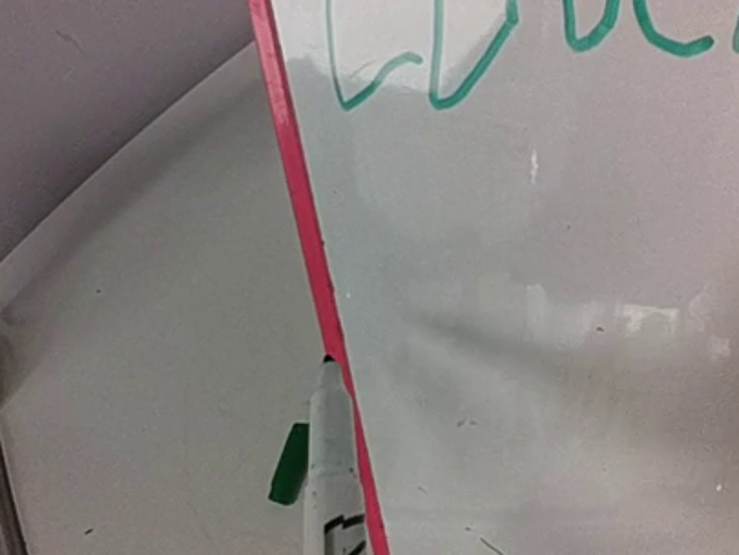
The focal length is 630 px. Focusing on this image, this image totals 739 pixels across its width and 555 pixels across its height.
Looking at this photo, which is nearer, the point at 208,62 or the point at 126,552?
the point at 126,552

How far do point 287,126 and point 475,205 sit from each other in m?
0.04

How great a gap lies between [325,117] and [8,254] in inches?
22.28

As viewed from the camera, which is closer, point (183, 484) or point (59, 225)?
point (183, 484)

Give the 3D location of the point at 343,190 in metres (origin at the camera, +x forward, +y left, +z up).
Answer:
(0.138, 0.006, 0.019)

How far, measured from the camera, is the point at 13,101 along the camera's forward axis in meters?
0.49

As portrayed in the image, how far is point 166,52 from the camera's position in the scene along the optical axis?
55.8cm

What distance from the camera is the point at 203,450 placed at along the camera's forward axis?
33.4 cm

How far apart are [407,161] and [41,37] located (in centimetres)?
49.5

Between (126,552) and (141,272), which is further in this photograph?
(141,272)

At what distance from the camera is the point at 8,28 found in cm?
45.4

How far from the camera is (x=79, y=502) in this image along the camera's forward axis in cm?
34.6

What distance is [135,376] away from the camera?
385 mm

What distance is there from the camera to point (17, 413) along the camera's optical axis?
0.41m

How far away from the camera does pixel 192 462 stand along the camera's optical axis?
0.33m

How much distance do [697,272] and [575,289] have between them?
0.03m

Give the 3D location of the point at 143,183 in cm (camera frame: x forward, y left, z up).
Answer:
(50.8, 19.2, 8.1)

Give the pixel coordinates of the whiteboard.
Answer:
[646, 316]
